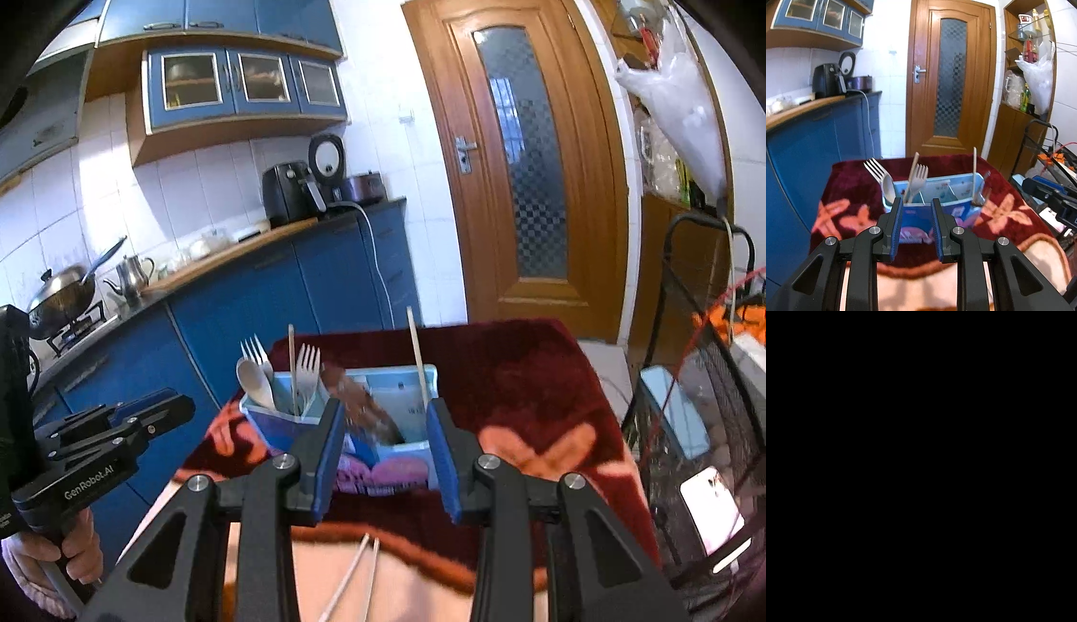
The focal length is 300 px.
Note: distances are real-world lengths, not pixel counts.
- What distance separates point (x=326, y=346) from point (x=616, y=293)?
- 135.6 cm
- What is the distance between the camera and point (x=309, y=276)?
- 100.1 cm
- Range to point (x=326, y=346)?
- 56.4 cm
- How far does the camera sit from point (x=606, y=192)?
- 90.1 cm
- Point (x=416, y=221) and point (x=439, y=141): which of them is farther from the lens?
- Point (x=416, y=221)
